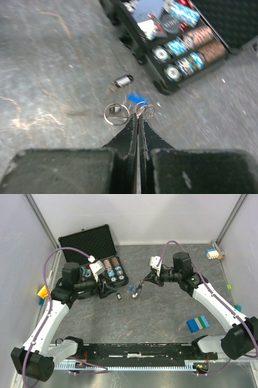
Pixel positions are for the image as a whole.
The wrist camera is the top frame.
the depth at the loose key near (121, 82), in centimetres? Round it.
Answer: Approximately 42 centimetres.
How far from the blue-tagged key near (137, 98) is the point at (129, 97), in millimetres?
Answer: They're about 19 millimetres apart.
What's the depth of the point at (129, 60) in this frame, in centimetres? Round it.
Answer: Somewhere near 44 centimetres.
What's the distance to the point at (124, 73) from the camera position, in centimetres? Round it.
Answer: Its depth is about 43 centimetres.
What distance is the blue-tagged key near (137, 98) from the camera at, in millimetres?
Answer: Its depth is about 412 millimetres.
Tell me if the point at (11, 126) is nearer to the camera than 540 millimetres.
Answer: Yep.
